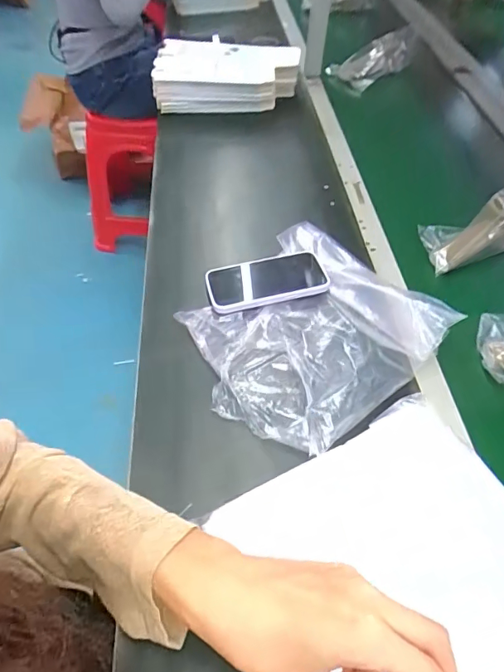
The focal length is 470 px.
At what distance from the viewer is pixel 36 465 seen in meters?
0.336

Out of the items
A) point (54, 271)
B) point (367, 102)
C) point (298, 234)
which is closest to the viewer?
point (298, 234)

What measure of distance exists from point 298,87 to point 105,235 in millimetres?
1016

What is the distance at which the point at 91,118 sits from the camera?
134.4 centimetres

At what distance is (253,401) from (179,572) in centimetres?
24.2

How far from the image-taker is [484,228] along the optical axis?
60.2cm

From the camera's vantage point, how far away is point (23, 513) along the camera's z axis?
0.318 m

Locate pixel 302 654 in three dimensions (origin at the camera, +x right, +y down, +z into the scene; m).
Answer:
(0.026, 0.163, 0.238)

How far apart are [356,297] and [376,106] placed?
73.5 cm

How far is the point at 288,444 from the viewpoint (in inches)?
17.85

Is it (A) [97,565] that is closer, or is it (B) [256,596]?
(B) [256,596]

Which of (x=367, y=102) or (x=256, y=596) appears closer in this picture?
(x=256, y=596)

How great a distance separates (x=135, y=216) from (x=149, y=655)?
4.765 ft

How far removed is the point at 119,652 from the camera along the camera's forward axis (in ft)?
1.139

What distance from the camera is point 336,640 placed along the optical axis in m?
0.234

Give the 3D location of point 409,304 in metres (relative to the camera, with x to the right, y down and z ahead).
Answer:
(0.175, -0.035, 0.519)

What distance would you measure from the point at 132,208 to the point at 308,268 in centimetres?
122.0

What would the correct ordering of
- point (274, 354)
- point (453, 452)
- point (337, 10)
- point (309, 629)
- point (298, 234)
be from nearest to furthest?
point (309, 629)
point (453, 452)
point (274, 354)
point (298, 234)
point (337, 10)

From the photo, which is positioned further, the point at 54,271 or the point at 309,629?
the point at 54,271

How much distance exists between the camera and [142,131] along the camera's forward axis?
1374 mm

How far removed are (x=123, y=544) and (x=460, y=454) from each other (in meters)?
0.310

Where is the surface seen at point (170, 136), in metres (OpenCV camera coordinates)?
(-0.143, -0.349, 0.816)

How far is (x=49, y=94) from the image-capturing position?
1835 mm
